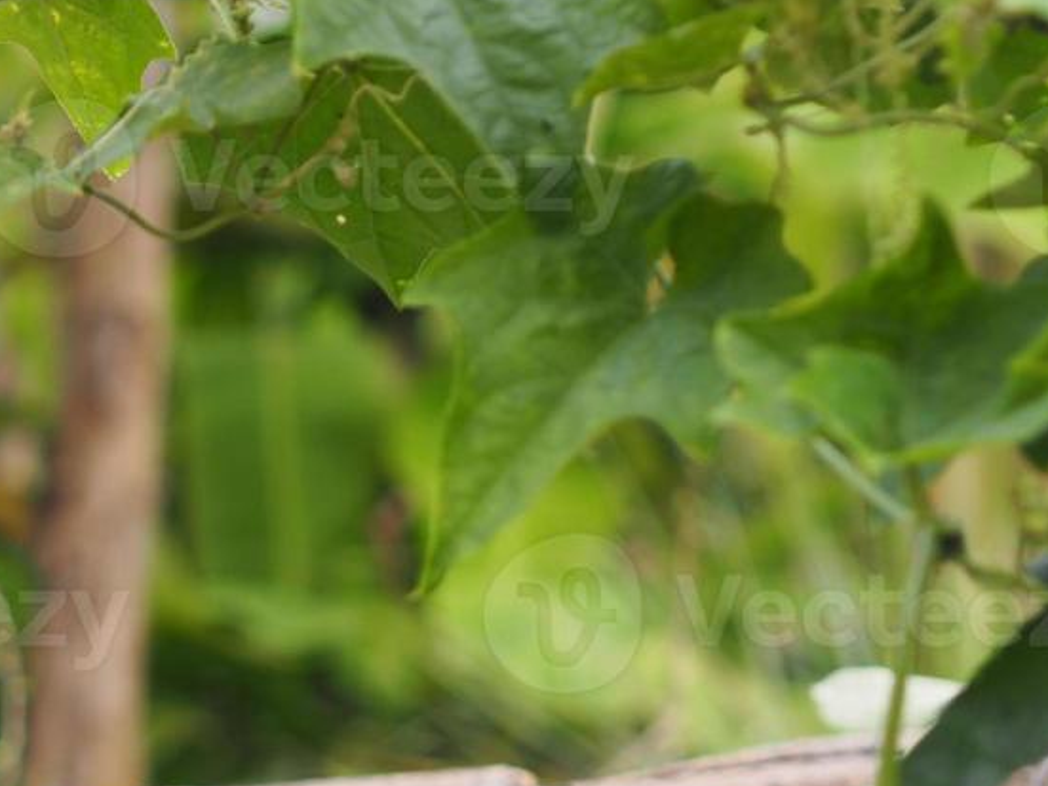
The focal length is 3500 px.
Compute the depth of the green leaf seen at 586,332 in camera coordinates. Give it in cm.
Looks like 104.2cm.

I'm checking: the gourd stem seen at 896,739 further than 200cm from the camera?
no

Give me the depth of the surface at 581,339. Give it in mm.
Estimated at 1042mm.

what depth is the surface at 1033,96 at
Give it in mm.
Its depth is about 1049mm.

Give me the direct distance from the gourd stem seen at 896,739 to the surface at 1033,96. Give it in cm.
I'd say 20.7cm.

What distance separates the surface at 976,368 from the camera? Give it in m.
Estimated at 1.005m.

